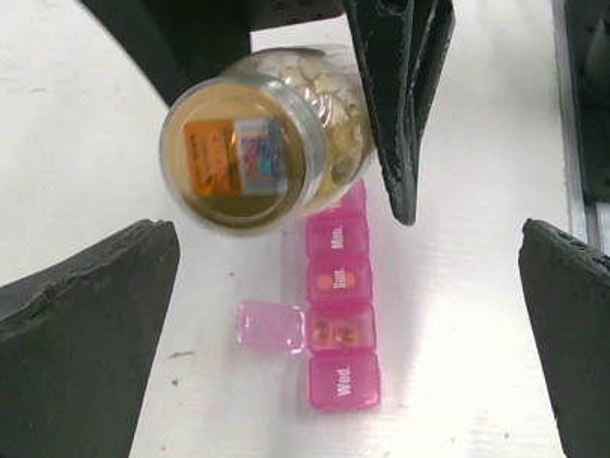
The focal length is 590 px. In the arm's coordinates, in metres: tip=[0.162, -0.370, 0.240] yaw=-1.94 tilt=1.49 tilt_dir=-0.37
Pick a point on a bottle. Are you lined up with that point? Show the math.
Bottle: pixel (268, 142)
Spot straight below the gripper: (382, 420)
Error right in the picture: about -0.015 m
Error up in the picture: about 0.012 m
Picture right, in the arm's axes = (cos(yaw), sin(yaw)) = (cos(-1.94), sin(-1.94)) = (-0.361, -0.933)
Picture up, in the arm's axes = (-sin(yaw), cos(yaw)) = (0.933, -0.361)
Move = error right * picture right + error up * picture up = -0.015 * (-0.361, -0.933) + 0.012 * (0.933, -0.361) = (0.017, 0.010) m
Goal = tip + move = (0.162, -0.370) + (0.017, 0.010) = (0.179, -0.360) m
Length of the move = sqrt(0.017^2 + 0.010^2) = 0.01972 m
Lined up (within 0.02 m)? 0.01972 < 0.02, so yes
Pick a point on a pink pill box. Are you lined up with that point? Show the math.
Pink pill box: pixel (338, 279)
Spot straight below the gripper: (382, 420)
Error right in the picture: about -0.023 m
Error up in the picture: about 0.074 m
Picture right, in the arm's axes = (cos(yaw), sin(yaw)) = (cos(-1.94), sin(-1.94)) = (-0.361, -0.933)
Picture up, in the arm's axes = (-sin(yaw), cos(yaw)) = (0.933, -0.361)
Move = error right * picture right + error up * picture up = -0.023 * (-0.361, -0.933) + 0.074 * (0.933, -0.361) = (0.077, -0.005) m
Goal = tip + move = (0.162, -0.370) + (0.077, -0.005) = (0.239, -0.375) m
Length of the move = sqrt(0.077^2 + (-0.005)^2) = 0.077 m
Lined up (within 0.02 m)? 0.077 >= 0.02, so no
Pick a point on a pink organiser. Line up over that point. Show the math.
Pink organiser: pixel (332, 234)
Spot straight below the gripper: (382, 420)
Error right in the picture: about -0.027 m
Error up in the picture: about 0.102 m
Picture right, in the arm's axes = (cos(yaw), sin(yaw)) = (cos(-1.94), sin(-1.94)) = (-0.361, -0.933)
Picture up, in the arm's axes = (-sin(yaw), cos(yaw)) = (0.933, -0.361)
Move = error right * picture right + error up * picture up = -0.027 * (-0.361, -0.933) + 0.102 * (0.933, -0.361) = (0.105, -0.012) m
Goal = tip + move = (0.162, -0.370) + (0.105, -0.012) = (0.267, -0.382) m
Length of the move = sqrt(0.105^2 + (-0.012)^2) = 0.106 m
Lined up already (within 0.02 m)? 0.106 >= 0.02, so no
